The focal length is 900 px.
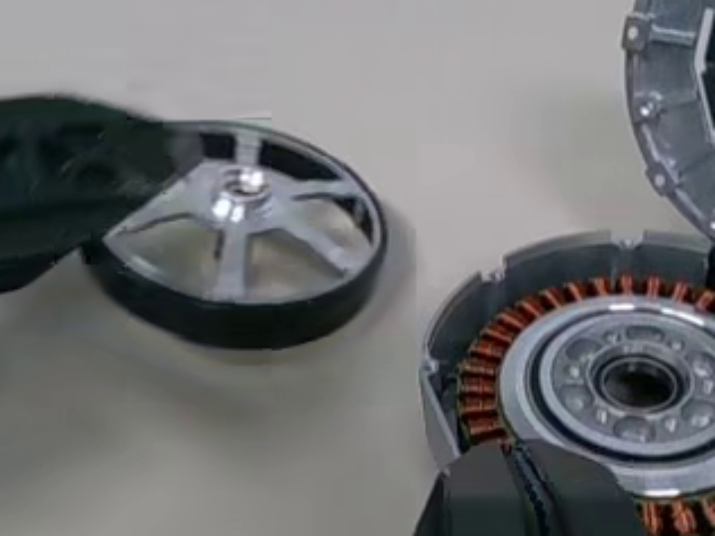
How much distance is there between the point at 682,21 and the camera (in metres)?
0.202

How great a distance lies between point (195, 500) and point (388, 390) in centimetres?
5.4

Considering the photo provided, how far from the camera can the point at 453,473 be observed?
82mm

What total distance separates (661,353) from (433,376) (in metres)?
0.050

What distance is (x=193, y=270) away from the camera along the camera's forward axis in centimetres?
24.8

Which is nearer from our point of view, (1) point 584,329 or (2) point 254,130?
(1) point 584,329

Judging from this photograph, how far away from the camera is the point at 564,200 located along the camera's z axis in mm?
276

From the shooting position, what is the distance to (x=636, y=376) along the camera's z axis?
0.187 metres

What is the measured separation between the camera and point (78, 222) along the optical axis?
7.34 inches

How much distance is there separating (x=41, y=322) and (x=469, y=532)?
21.1cm

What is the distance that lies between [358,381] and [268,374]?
0.95 inches

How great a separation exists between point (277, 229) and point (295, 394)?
50 millimetres

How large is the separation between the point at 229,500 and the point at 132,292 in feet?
0.221

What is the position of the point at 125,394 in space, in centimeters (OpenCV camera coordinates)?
(-6.0, 3.3, 23.0)

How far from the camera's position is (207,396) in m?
0.226

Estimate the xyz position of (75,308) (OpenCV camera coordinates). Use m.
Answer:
(-0.081, 0.012, 0.261)

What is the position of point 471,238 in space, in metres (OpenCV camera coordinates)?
(0.034, -0.008, 0.265)

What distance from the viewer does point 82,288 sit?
0.876ft

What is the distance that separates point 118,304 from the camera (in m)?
0.257
